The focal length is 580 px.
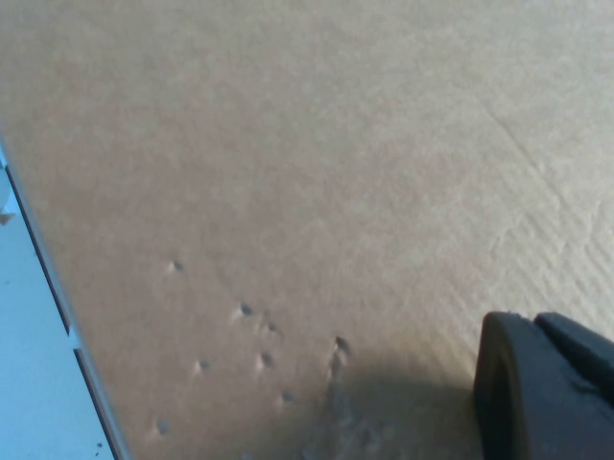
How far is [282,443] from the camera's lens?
0.375 feet

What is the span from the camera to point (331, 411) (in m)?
0.119

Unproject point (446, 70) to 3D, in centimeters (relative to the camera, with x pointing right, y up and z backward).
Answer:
(4.1, 4.9, -17.4)

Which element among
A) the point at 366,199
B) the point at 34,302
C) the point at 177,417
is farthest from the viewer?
the point at 34,302

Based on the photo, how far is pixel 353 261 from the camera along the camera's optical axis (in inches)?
5.41

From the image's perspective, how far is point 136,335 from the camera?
121mm

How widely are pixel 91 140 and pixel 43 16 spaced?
0.148 feet

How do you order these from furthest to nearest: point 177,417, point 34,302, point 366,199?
point 34,302 > point 366,199 > point 177,417

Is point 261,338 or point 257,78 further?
point 257,78

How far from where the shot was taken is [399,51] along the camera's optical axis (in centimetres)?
17.5

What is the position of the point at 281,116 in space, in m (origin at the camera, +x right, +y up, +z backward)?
(-0.007, 0.032, -0.156)

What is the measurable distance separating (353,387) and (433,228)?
0.153 ft

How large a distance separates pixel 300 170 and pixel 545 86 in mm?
84

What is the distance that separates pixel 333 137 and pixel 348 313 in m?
0.050

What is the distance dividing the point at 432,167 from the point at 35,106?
0.334ft

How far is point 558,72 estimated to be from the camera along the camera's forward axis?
0.597ft

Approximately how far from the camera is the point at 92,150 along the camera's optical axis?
0.141 m

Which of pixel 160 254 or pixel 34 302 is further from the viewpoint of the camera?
pixel 34 302

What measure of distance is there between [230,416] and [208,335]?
0.057 feet

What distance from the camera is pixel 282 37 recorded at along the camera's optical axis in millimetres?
170

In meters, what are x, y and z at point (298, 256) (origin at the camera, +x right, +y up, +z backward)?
(-0.002, -0.005, -0.136)

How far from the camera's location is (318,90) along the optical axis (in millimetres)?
162
